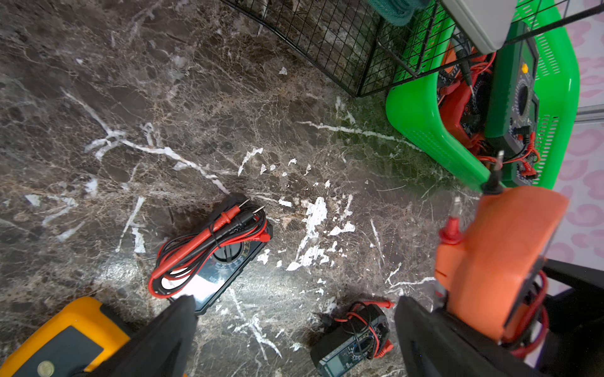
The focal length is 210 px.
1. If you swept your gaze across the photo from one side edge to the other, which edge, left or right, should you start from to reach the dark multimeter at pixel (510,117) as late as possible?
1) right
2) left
2
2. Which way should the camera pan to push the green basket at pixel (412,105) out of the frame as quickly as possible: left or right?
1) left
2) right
1
